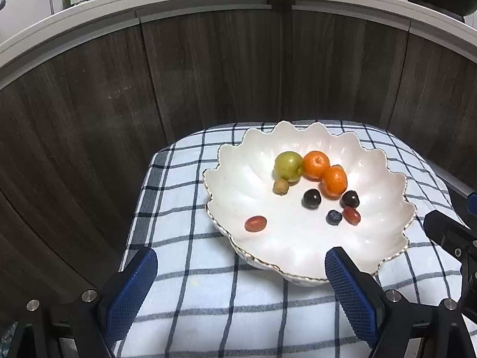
If you faced the camera, which of your ears, left or right, would be farther from the blueberry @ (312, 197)? -> right
If you push the blueberry toward the centre of the photo, on which side of it are you, left or right? -> right
